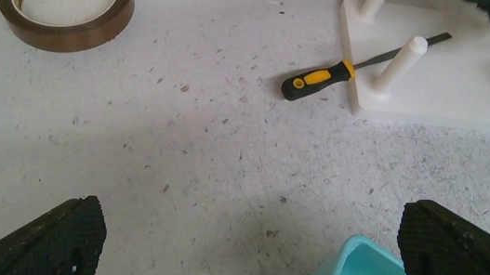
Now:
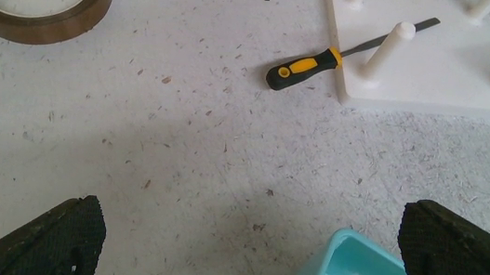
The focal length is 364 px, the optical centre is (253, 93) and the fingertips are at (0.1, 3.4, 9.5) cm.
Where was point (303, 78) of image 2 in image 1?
[316, 89]
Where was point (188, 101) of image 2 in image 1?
[205, 109]
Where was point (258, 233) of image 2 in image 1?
[271, 239]
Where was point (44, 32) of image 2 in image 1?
[69, 40]
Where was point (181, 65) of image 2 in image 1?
[199, 74]
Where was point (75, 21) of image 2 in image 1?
[99, 31]
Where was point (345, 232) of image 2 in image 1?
[357, 239]
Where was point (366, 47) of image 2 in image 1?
[379, 60]
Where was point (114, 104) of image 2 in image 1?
[135, 111]
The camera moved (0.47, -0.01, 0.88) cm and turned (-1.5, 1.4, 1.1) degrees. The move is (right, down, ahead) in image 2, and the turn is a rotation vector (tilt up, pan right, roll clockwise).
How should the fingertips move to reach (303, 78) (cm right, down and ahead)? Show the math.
Match in image 1: (316, 89)
Lens distortion: small
With the camera's turn undone = (316, 89) rotated by (1.5, -1.4, -1.1) degrees = (307, 78)
Disparity in x = 307 - 303 = 4 px, too small to triangulate
Depth by eye ~ 26.9 cm
Right of the camera = (x - centre x) * depth / focal length = (303 - 253) * 26.9 / 364 = 3.7 cm
Down from the camera = (y - centre y) * depth / focal length = (78 - 93) * 26.9 / 364 = -1.1 cm
From the fingertips = (right, down, depth) - fingertips = (3.7, -1.1, 26.9) - (0.1, 3.4, 9.5) = (3.6, -4.5, 17.4) cm
Between the fingers? no
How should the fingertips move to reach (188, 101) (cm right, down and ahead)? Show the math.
Match in image 1: (205, 109)
Lens distortion: small
With the camera's turn undone = (205, 109) rotated by (1.5, -1.4, -1.1) degrees = (196, 101)
Disparity in x = 196 - 188 = 8 px, too small to triangulate
Depth by eye ~ 26.1 cm
Right of the camera = (x - centre x) * depth / focal length = (188 - 253) * 26.1 / 364 = -4.7 cm
Down from the camera = (y - centre y) * depth / focal length = (101 - 93) * 26.1 / 364 = 0.6 cm
From the fingertips = (right, down, depth) - fingertips = (-4.7, 0.6, 26.1) - (0.1, 3.4, 9.5) = (-4.8, -2.8, 16.6) cm
Between the fingers? no
